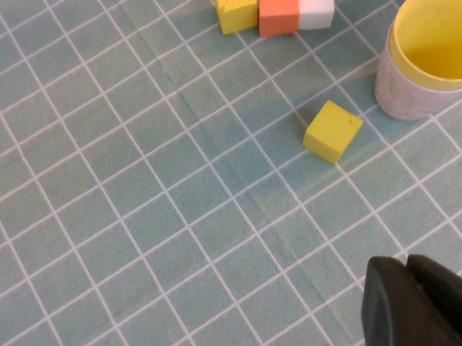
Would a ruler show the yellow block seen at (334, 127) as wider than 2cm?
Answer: Yes.
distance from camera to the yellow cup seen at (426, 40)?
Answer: 36.8cm or so.
